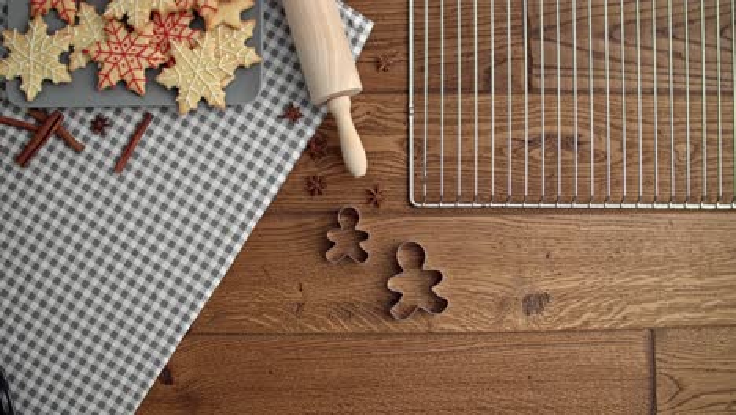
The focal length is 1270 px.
**i wonder if the gingerbread man cookie cutter near <415, 269> is wider than 0.03 meters**
yes

**Before the grasp: does the cinnamon stick near <134, 143> fit within a 0.02 meters grip aperture?**
yes

**Okay, and how long is the rolling pin handle, in metres? A rough figure will do. Use a full sentence.**
The longest visible dimension of the rolling pin handle is 0.1 meters.

**Measure the straight-line distance from the rolling pin handle near <348, 137> to the cinnamon stick near <134, 143>. (in metres) A rough figure will do. Use a full sentence.**
As the crow flies, the rolling pin handle near <348, 137> to the cinnamon stick near <134, 143> is 0.2 meters.

